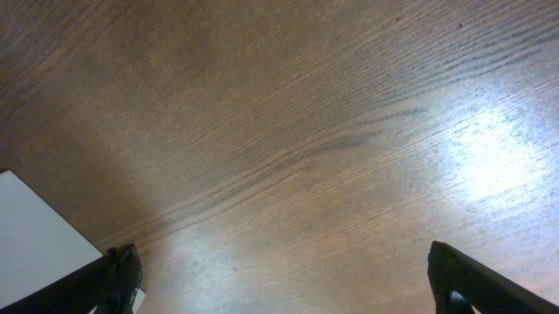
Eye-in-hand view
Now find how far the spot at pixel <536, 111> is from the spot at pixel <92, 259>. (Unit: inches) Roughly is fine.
16

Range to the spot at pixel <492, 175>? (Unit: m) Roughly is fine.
0.23

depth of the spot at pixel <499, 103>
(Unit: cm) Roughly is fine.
20

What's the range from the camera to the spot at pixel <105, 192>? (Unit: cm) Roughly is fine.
27

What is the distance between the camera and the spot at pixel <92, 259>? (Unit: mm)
291

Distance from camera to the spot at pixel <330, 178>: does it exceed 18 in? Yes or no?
no

